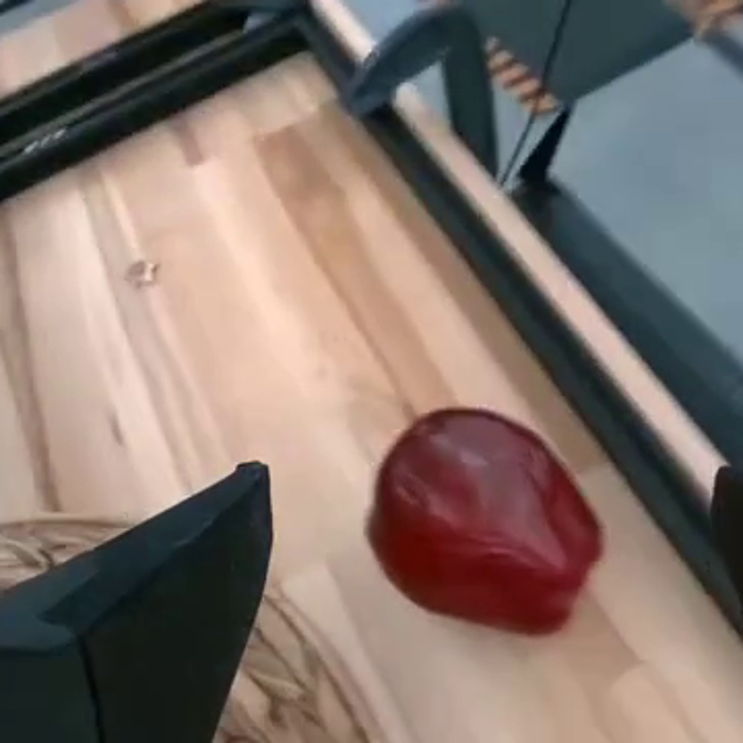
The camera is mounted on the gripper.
What's the dark red pepper's width?
[A] 0.082m
[B] 0.047m
-> A
Which of the bench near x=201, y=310 and the dark red pepper is at the front, depth-wise?
[A] the bench
[B] the dark red pepper
-> B
Give an estimate of the distance between the dark red pepper near x=486, y=519 and the bench.
[A] 0.228m
[B] 2.052m
[C] 0.475m
[D] 0.987m
-> A
